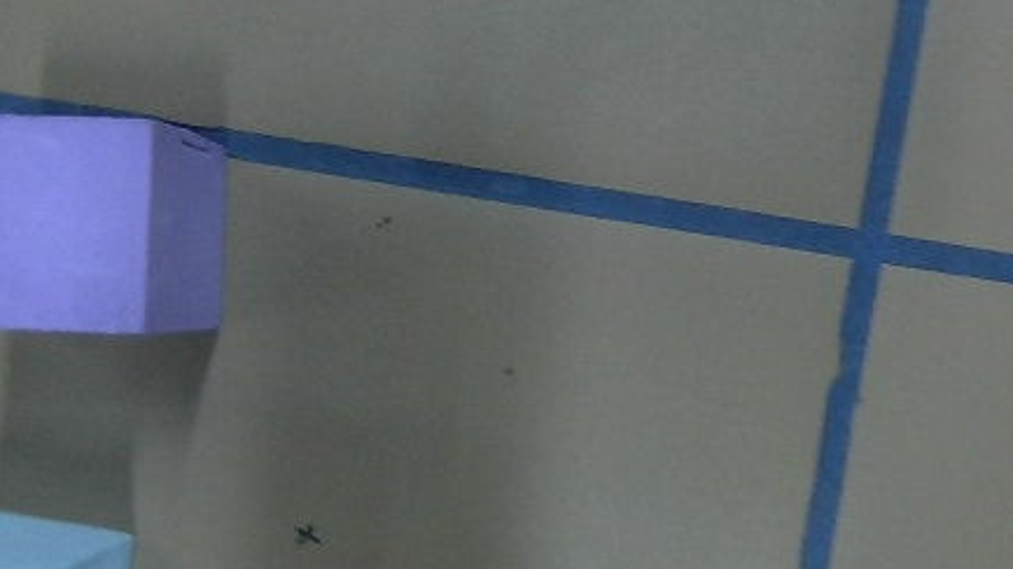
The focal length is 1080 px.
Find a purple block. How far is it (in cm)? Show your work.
Position in the image: (75, 225)
Edges: (76, 329), (82, 117)
Span in pixels = √((82 − 76)² + (329 − 117)²) = 212 px
Actual span ≈ 5.8 cm
Depth = focal length × actual span / span in pixels = 1080 × 5.8 / 212 = 29.5 cm
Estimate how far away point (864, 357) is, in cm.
35.5
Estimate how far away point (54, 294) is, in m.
0.295
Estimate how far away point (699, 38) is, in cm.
35.7
